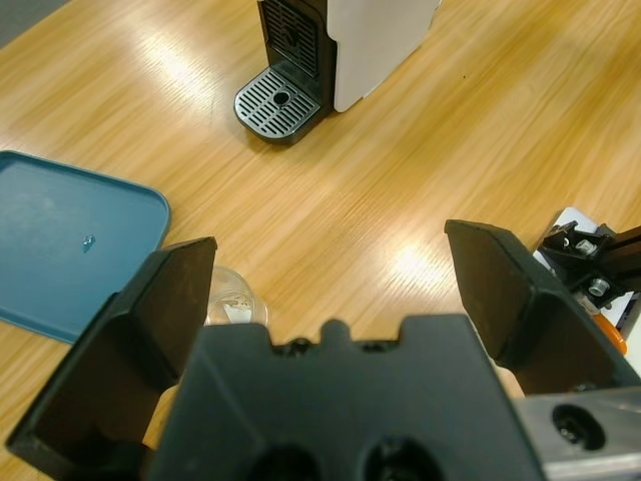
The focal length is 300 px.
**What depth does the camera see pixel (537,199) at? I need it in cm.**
35.0 cm

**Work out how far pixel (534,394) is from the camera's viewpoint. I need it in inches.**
3.0 in

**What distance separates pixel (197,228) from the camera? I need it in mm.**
323 mm

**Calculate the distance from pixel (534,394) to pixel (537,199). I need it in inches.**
13.8 in

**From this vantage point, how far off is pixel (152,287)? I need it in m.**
0.080 m

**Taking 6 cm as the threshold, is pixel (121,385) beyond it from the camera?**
yes

